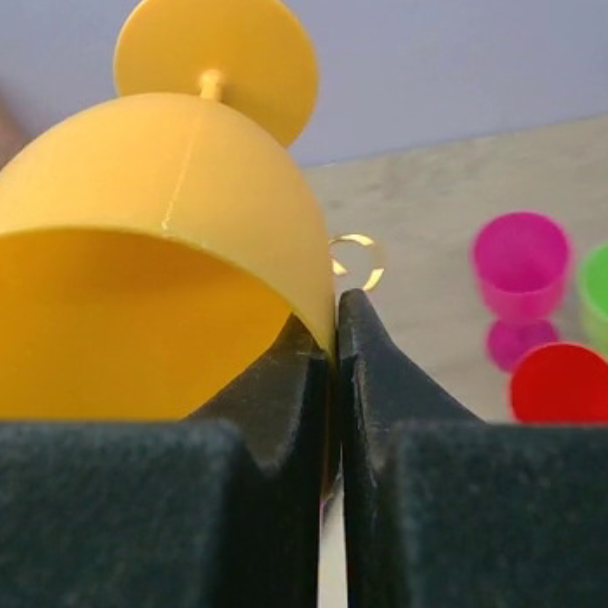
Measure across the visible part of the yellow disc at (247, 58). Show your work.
Actual span ≈ 6.5 cm
Edges: (127, 21), (316, 79)
Span in pixels = √((316 − 127)² + (79 − 21)²) = 198 px
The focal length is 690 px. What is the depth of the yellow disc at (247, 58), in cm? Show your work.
Distance from the camera = focal length × actual span ÷ span in pixels = 690 × 6.5 ÷ 198 = 22.7 cm
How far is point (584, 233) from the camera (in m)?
0.759
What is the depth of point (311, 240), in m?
0.132
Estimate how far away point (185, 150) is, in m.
0.120
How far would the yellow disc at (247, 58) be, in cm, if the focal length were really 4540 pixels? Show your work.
Distance from the camera = focal length × actual span ÷ span in pixels = 4540 × 6.5 ÷ 198 = 149.0 cm
